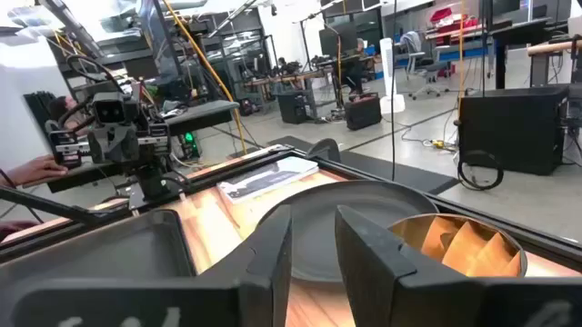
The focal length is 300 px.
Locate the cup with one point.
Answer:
(459, 250)

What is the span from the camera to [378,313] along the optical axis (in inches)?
2.72

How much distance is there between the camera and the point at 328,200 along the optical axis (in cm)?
54.0

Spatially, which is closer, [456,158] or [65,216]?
[65,216]

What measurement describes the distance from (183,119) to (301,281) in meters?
0.954

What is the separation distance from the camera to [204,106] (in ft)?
4.155

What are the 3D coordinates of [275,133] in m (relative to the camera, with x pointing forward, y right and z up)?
(4.984, -0.219, 0.538)

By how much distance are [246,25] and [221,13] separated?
49.2 cm

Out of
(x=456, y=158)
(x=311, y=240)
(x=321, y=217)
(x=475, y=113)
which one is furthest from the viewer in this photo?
(x=456, y=158)

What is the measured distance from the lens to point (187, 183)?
74.6cm

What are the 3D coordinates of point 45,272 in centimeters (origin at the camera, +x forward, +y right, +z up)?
(51.3, -43.1, -19.2)

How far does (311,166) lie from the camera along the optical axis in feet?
2.286

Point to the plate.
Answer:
(365, 213)

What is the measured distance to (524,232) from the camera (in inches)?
13.31

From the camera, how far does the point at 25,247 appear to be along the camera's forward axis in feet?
1.963

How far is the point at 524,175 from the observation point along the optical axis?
2092 mm

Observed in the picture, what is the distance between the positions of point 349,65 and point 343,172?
4756mm

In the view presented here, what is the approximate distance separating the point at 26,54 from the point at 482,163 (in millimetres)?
6128
